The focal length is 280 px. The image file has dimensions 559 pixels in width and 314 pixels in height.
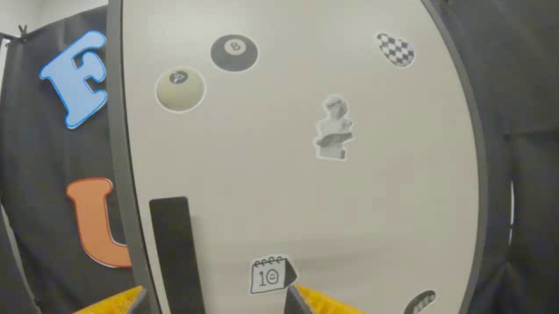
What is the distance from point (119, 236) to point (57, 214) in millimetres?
260

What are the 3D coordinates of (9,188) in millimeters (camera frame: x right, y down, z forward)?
(-958, 108, 662)

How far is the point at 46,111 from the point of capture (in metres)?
0.77

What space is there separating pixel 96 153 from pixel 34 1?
71.68 inches

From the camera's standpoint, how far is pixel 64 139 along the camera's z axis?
2.546ft

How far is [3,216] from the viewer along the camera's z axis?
616 mm

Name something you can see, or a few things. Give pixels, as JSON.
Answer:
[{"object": "shoe cabinet", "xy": [308, 194]}, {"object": "black vertical handle", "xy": [179, 267]}]

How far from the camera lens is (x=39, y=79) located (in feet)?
2.53

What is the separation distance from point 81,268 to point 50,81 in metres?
0.83

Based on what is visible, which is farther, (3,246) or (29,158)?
(29,158)

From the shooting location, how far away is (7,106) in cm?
69.5

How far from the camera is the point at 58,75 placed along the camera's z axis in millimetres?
788

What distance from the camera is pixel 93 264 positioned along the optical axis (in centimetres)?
72.9

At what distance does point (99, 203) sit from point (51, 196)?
20.5 cm

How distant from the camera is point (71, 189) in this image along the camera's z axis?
0.74 meters

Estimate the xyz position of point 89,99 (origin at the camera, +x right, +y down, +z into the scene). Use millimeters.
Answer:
(-646, -251, 807)
